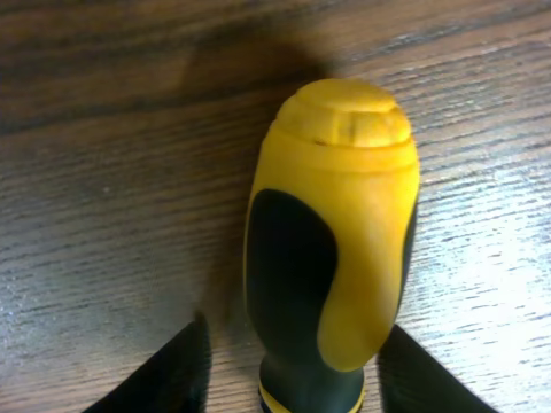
Is the camera more than 10 cm away from point (162, 108)?
[A] No [B] Yes

[A]

Find the distance between point (286, 270) and the camera.
[A] 2.8 cm [B] 12.7 cm [C] 1.3 cm [D] 6.0 cm

[D]

Tell me whether point (410, 235) is closer to the camera than point (487, 171).
[A] Yes [B] No

[A]

Find the distance between point (503, 150) and point (223, 77).
[A] 6.2 cm [B] 3.9 cm [C] 2.4 cm

[A]

Work out how far point (480, 37) is from the camera's viewpoint.
[A] 4.2 cm [B] 7.1 cm

[B]

Give the depth of point (503, 150) relative to the camera.
[A] 7.9 cm [B] 26.0 cm [C] 14.4 cm [D] 4.4 cm

[A]

Camera-to-point (223, 77) range?
[A] 4.4 cm [B] 12.8 cm [C] 7.5 cm

[C]

